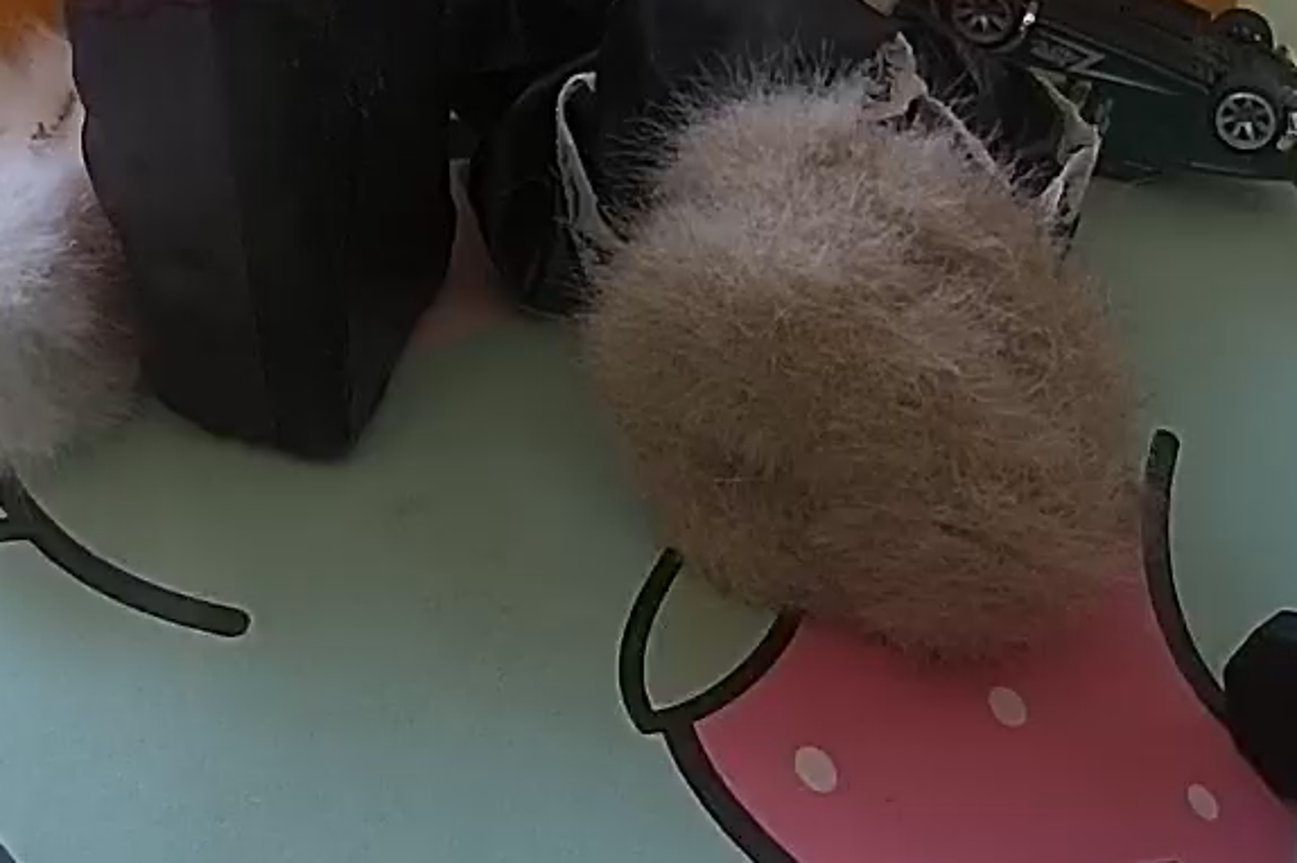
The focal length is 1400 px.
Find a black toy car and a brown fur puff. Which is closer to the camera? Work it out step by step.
Black toy car: pixel (1033, 44), depth ≈ 17.6 cm
Brown fur puff: pixel (857, 380), depth ≈ 11.1 cm
Comparison: 11.1 < 17.6
Closer to the camera: brown fur puff
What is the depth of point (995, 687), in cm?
13.1
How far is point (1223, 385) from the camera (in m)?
0.160
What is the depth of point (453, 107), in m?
0.156
